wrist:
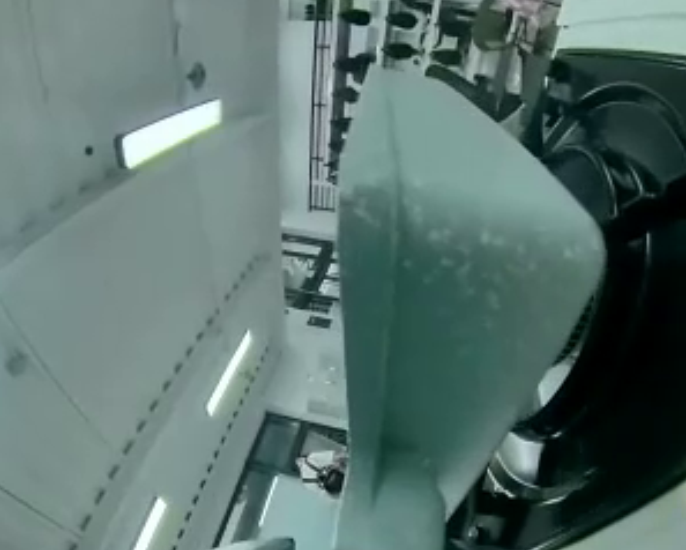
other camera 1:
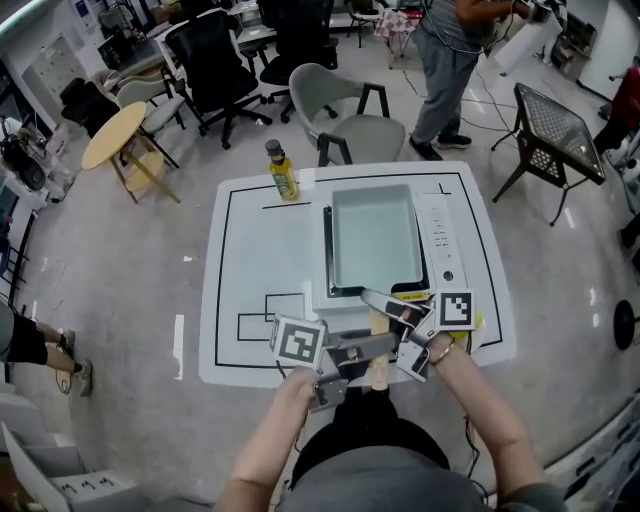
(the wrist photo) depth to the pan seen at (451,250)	7cm
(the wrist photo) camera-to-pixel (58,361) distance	179cm
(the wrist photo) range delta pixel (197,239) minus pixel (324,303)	-134cm
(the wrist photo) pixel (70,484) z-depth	176cm
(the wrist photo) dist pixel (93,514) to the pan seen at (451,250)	320cm
